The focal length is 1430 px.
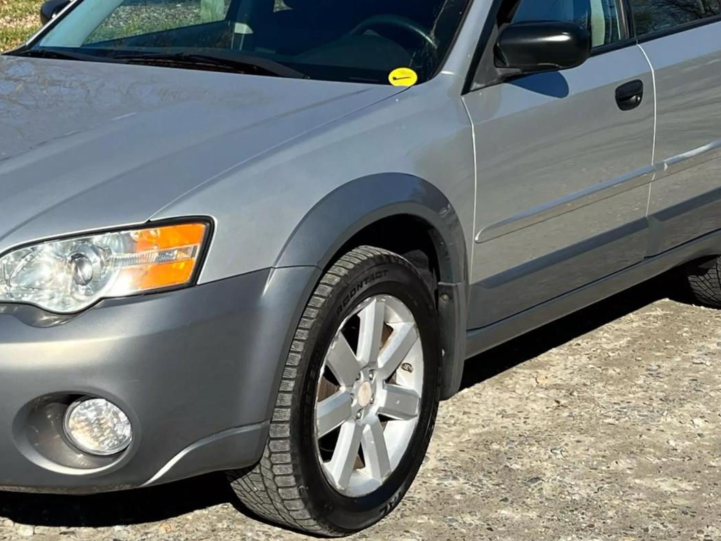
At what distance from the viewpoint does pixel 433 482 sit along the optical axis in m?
4.26

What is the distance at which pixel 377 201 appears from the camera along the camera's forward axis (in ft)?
12.2

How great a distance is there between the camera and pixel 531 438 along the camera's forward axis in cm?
463

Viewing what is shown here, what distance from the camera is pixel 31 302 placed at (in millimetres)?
3252

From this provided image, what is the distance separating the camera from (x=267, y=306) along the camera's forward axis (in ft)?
11.2

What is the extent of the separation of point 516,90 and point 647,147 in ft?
2.61

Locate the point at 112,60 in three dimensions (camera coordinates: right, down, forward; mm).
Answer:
(-802, -680, 4573)

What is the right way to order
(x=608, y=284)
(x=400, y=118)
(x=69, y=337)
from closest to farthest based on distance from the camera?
(x=69, y=337) < (x=400, y=118) < (x=608, y=284)

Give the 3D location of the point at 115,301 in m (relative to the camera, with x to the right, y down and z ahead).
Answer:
(-0.56, 0.07, 3.24)

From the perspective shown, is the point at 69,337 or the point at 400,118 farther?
the point at 400,118

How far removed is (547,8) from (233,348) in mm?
1860

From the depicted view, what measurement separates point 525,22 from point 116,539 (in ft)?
6.26

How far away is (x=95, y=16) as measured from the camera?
500 centimetres

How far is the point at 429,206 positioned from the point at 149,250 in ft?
3.05

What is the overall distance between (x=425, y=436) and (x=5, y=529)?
1.18m

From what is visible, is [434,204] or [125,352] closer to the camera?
[125,352]

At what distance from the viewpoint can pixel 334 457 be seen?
3.78 metres

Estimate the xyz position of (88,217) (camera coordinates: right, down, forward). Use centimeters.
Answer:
(-63, -12, 330)

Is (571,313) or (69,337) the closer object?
(69,337)

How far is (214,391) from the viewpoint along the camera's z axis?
3.36 m

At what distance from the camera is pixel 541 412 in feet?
15.9

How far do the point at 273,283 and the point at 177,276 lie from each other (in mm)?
251

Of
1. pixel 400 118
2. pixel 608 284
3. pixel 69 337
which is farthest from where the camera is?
pixel 608 284
